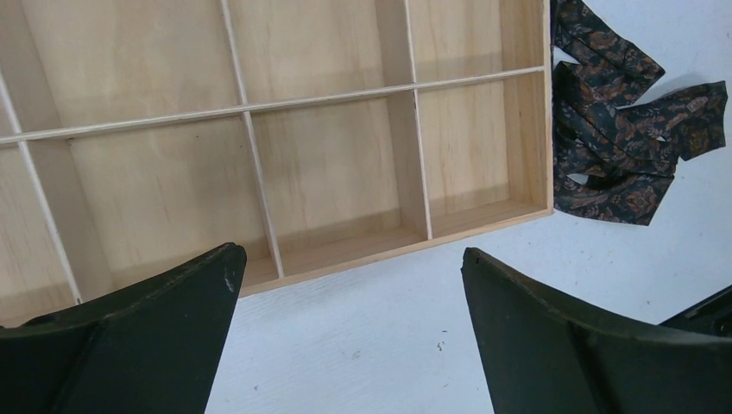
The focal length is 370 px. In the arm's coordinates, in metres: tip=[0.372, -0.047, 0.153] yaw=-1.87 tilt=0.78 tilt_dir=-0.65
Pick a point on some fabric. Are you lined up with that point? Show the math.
Fabric: at (621, 142)
Spot straight below the gripper: (297, 203)
Offset right in the picture ≈ 0.262 m
Offset up in the picture ≈ 0.048 m
Picture right, in the arm's axes = (cos(yaw), sin(yaw)) = (cos(-1.87), sin(-1.87)) = (-0.295, -0.956)
Picture up, in the arm's axes = (-sin(yaw), cos(yaw)) = (0.956, -0.295)
Move = offset right × picture right + offset up × picture up = 0.262 × (-0.295, -0.956) + 0.048 × (0.956, -0.295) = (-0.031, -0.265) m
New position = tip + move = (0.372, -0.047) + (-0.031, -0.265) = (0.341, -0.312) m
Length of the move = √((-0.031)² + (-0.265)²) = 0.267 m
Lined up (within 0.02 m)? 0.267 ≥ 0.02, so no
